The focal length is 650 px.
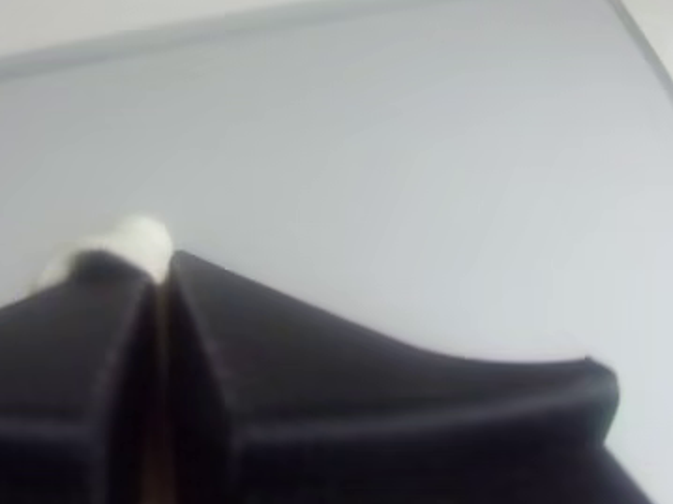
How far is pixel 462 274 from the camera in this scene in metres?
0.674

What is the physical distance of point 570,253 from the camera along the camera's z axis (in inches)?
27.86

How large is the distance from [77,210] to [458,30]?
0.522m

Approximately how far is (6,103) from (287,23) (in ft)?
1.154

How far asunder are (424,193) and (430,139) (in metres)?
0.070

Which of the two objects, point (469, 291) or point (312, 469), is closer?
point (312, 469)

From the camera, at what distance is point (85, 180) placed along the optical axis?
24.89 inches

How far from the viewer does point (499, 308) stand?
66.8 cm

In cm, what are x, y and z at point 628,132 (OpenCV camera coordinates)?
(39.7, -13.3, 78.9)

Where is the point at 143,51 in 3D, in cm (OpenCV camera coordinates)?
(-22.2, -23.2, 69.8)

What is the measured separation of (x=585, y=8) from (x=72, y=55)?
722 mm

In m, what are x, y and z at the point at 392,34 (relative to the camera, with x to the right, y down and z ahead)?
(0.077, -0.265, 0.773)

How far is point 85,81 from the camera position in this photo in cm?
67.2

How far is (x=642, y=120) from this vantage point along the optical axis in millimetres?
801

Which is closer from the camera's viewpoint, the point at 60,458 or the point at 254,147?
the point at 60,458

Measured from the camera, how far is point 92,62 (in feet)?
2.235

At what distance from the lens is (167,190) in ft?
2.119

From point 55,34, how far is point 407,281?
0.490 m

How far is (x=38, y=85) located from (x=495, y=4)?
61.1 cm

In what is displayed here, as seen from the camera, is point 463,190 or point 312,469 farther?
point 463,190

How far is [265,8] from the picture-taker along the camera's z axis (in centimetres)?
73.3
